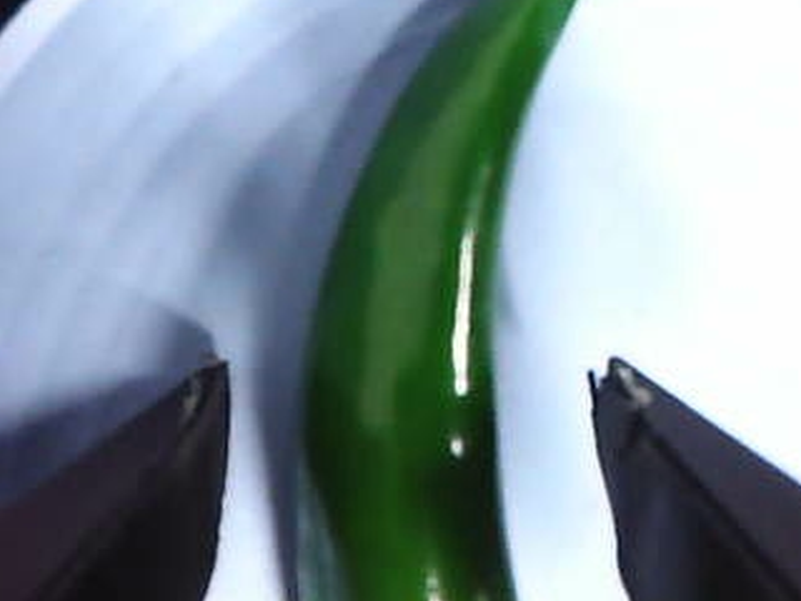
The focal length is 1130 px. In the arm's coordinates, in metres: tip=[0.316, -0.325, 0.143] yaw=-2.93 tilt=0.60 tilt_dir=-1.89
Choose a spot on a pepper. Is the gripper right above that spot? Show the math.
Pepper: pixel (424, 366)
Spot straight below the gripper: (425, 442)
Gap right in the image ≈ 0.001 m
Gap up in the image ≈ 0.008 m
Image right, in the arm's axes = (cos(yaw), sin(yaw)) = (cos(-2.93), sin(-2.93)) = (-0.978, -0.210)
Image up, in the arm's axes = (-sin(yaw), cos(yaw)) = (0.210, -0.978)
Move = gap right × image right + gap up × image up = 0.001 × (-0.978, -0.210) + 0.008 × (0.210, -0.978) = (0.001, -0.008) m
Target = tip + move = (0.316, -0.325) + (0.001, -0.008) = (0.317, -0.333) m
Distance to move = √(0.001² + (-0.008)²) = 0.008 m
Lined up (within 0.02 m)? 0.008 < 0.02, so yes
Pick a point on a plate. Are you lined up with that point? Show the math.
Plate: pixel (797, 219)
Spot straight below the gripper: (425, 442)
Gap right in the image ≈ 0.076 m
Gap up in the image ≈ 0.031 m
Image right, in the arm's axes = (cos(yaw), sin(yaw)) = (cos(-2.93), sin(-2.93)) = (-0.978, -0.210)
Image up, in the arm's axes = (-sin(yaw), cos(yaw)) = (0.210, -0.978)
Move = gap right × image right + gap up × image up = 0.076 × (-0.978, -0.210) + 0.031 × (0.210, -0.978) = (-0.068, -0.046) m
Target = tip + move = (0.316, -0.325) + (-0.068, -0.046) = (0.248, -0.371) m
Distance to move = √((-0.068)² + (-0.046)²) = 0.082 m
Lined up (within 0.02 m)? 0.082 ≥ 0.02, so no
